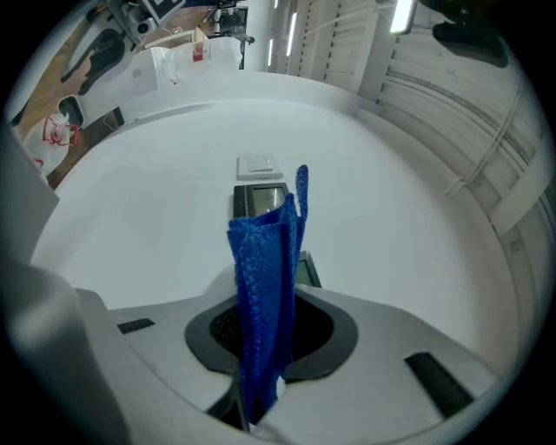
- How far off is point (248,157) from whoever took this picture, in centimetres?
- 27.1 centimetres or so.
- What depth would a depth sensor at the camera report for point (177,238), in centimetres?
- Somewhere near 14.4 centimetres.
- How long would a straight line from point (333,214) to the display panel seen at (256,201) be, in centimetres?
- The distance is about 12.7 centimetres.
